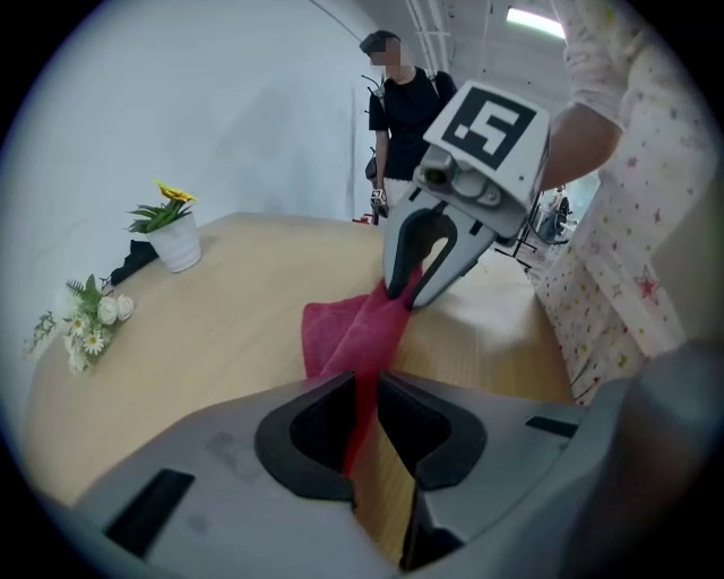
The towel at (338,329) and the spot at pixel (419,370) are 7.8 cm apart.
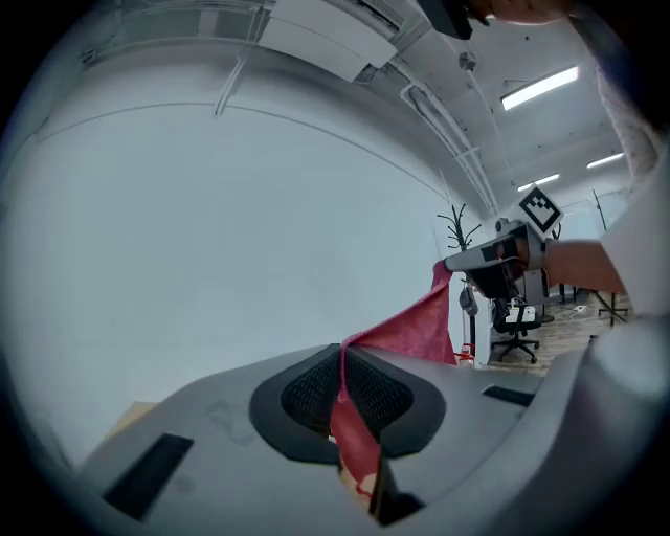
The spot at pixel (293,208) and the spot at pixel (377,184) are 67.7 cm apart.
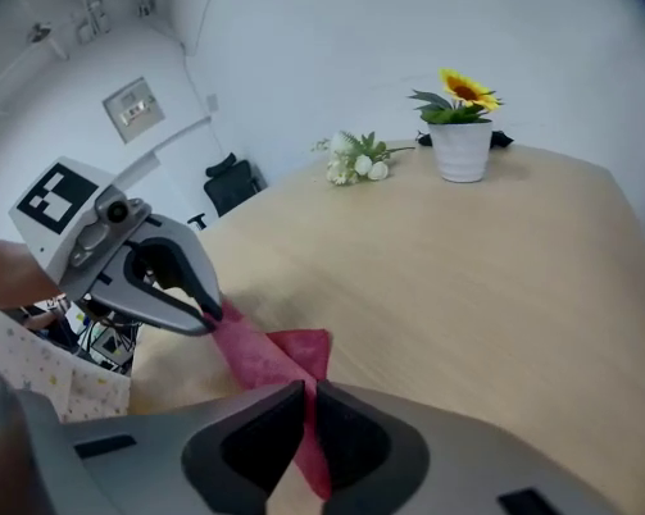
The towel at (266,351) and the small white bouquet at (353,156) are 41.0 cm apart.
